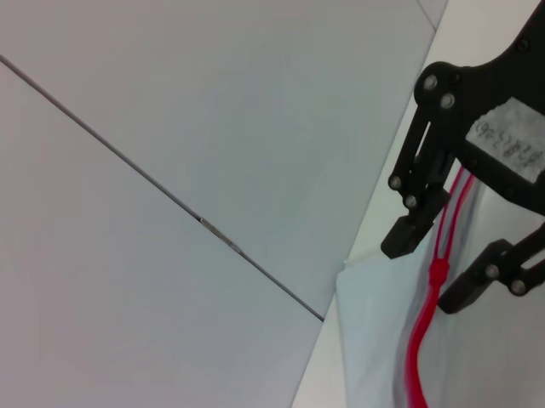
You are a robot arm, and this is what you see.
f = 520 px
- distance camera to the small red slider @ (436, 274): 42.4 cm
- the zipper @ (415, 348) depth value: 40.4 cm
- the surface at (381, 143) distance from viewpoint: 55.8 cm
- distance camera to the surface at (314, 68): 49.3 cm
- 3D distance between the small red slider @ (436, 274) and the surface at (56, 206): 29.2 cm
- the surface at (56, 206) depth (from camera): 33.4 cm
